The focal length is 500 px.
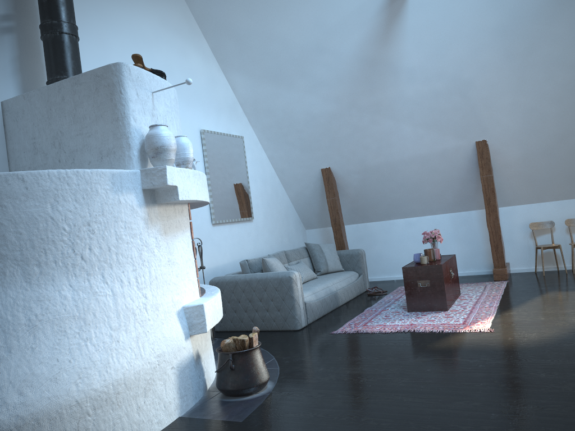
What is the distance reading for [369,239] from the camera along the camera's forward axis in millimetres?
8076

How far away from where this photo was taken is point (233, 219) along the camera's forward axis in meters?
6.58

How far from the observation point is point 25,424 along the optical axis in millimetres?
2280

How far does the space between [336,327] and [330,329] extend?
3.1 inches

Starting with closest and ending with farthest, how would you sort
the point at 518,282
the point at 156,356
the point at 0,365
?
the point at 0,365, the point at 156,356, the point at 518,282

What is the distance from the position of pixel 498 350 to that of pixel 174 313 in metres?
2.36

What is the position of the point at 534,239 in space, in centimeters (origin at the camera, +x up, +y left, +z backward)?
(-33, -346, -698)

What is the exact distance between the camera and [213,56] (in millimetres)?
6678

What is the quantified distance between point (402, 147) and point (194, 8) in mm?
3295

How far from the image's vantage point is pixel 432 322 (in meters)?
4.77

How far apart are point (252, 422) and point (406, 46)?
4.68 metres

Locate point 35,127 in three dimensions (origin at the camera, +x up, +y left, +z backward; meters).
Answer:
(0.63, 1.81, -3.58)

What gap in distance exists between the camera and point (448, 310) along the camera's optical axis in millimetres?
5236

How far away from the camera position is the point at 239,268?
663 centimetres

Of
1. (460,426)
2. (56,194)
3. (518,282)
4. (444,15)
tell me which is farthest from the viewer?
(518,282)

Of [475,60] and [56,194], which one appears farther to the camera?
[475,60]

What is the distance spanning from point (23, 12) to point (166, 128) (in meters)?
2.05

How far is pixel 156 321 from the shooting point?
3122 millimetres

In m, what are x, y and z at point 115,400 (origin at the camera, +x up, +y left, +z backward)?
(-0.99, 0.92, -2.68)

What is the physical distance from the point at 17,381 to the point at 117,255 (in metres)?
0.87

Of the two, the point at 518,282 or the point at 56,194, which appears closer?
the point at 56,194

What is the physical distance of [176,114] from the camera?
154 inches

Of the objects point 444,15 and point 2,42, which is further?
point 444,15
